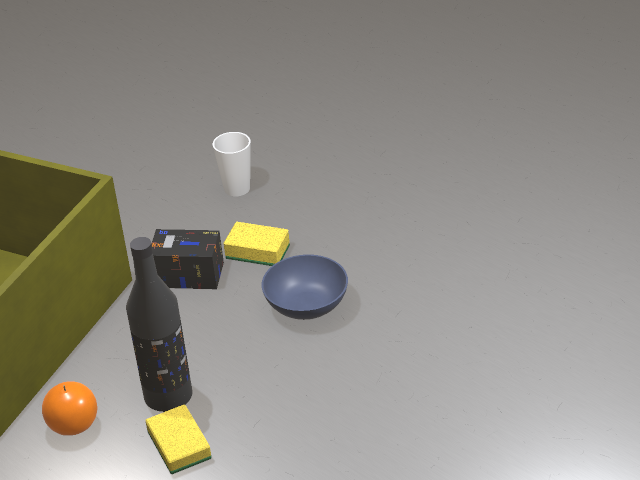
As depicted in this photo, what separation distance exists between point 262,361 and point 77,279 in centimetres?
32.3

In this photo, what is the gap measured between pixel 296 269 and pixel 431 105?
1.906 ft

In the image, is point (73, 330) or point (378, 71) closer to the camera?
point (73, 330)

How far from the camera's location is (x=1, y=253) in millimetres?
2463

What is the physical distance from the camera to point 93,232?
223.4 cm

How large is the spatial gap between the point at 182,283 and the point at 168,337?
1.026 feet

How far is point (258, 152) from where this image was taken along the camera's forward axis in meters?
2.662

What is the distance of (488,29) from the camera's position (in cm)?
296.6

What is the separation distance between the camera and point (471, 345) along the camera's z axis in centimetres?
220.8

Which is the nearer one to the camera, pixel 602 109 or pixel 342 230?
pixel 342 230

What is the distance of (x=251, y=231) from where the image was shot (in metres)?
2.414

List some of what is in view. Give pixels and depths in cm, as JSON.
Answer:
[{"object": "box", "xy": [188, 258], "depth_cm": 231.7}, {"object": "sponge", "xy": [256, 243], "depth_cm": 238.7}]

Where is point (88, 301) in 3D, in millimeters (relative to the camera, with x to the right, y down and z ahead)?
(-377, 100, 2268)

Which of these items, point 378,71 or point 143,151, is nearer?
point 143,151

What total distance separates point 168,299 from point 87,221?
26.2 cm

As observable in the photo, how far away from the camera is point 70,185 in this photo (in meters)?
2.287

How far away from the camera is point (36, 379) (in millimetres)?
2174

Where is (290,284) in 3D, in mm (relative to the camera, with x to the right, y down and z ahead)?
(-49, 75, 2334)
